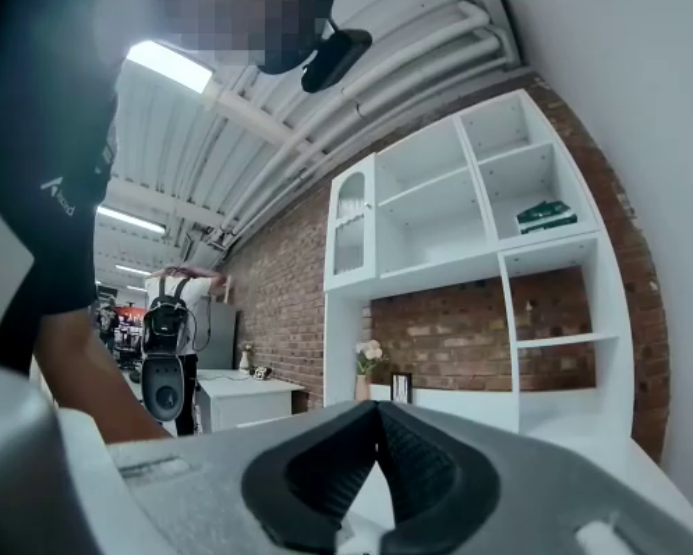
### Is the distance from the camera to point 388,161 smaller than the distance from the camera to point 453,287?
Nope.

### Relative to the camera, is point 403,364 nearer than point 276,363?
Yep.

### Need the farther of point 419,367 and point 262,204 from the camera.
Point 262,204.

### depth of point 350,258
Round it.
Approx. 92 cm.

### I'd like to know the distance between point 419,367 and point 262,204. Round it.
Approx. 240 cm.

